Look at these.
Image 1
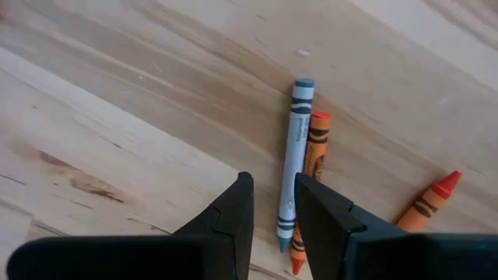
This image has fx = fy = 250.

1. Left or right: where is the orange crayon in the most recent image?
right
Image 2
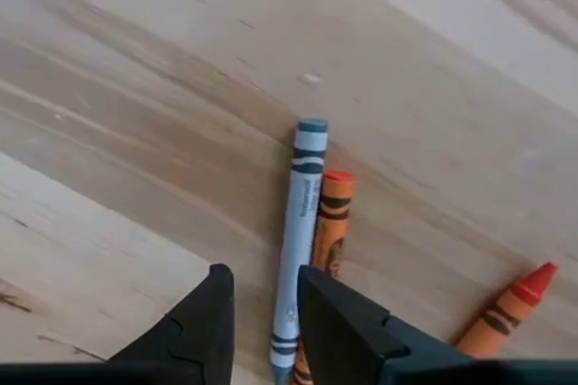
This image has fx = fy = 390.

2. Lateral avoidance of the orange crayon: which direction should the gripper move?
left
